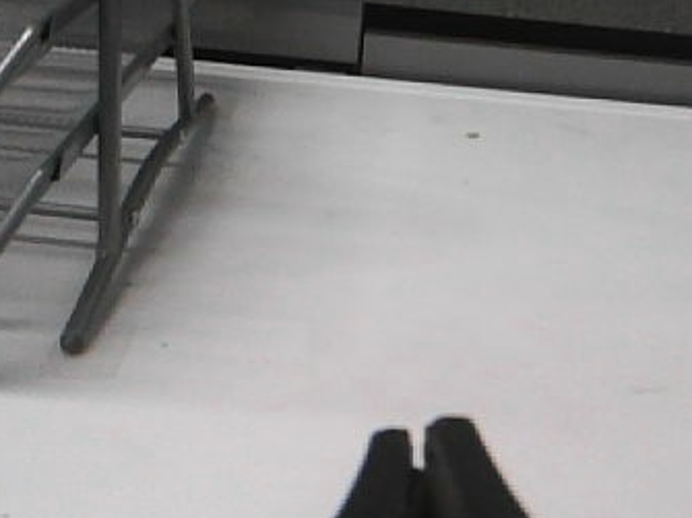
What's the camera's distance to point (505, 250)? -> 0.533 m.
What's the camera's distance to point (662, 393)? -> 0.433 m.
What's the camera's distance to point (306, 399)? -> 0.418 m.
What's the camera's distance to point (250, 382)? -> 0.425 m.
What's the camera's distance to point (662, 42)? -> 0.716 m.
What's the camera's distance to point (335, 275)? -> 0.501 m.
